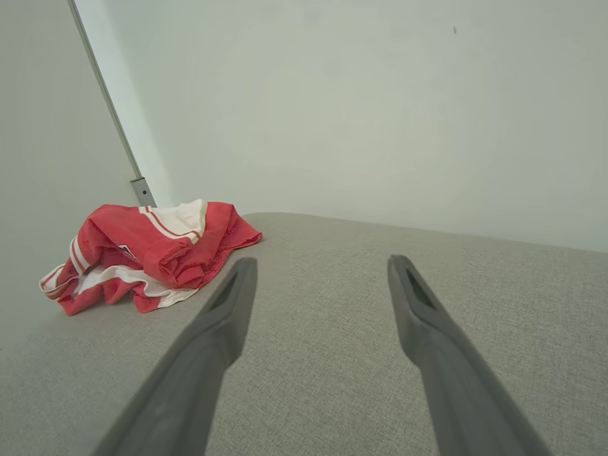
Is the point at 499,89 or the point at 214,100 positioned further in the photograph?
the point at 214,100

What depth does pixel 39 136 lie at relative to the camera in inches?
36.29

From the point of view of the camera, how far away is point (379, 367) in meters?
0.220

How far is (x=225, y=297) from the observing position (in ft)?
0.306

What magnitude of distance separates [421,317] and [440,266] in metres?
0.260

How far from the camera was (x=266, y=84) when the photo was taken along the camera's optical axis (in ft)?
2.380

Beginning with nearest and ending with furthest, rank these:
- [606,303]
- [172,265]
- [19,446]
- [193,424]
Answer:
1. [193,424]
2. [606,303]
3. [19,446]
4. [172,265]

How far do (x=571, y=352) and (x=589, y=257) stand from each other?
0.466 feet

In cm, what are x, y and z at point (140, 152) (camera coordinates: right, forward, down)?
(-51.5, 111.1, -23.9)

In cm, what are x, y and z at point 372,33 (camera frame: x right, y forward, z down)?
(11.1, 54.2, -31.3)

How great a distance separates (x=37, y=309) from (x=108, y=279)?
0.742 metres

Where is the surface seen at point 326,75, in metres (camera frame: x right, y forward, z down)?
(0.044, 0.624, -0.279)

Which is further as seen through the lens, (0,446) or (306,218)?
(306,218)

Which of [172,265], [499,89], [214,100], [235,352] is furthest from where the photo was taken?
[214,100]

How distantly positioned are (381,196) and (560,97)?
313mm

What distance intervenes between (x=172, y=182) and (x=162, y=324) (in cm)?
89.3

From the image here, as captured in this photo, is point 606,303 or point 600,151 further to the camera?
point 600,151

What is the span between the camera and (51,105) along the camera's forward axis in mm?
935

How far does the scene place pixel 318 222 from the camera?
19.87 inches

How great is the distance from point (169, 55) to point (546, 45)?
2.782 ft

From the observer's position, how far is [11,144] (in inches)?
34.63

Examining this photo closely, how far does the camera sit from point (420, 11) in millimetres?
485

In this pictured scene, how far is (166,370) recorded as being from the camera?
6.9 centimetres
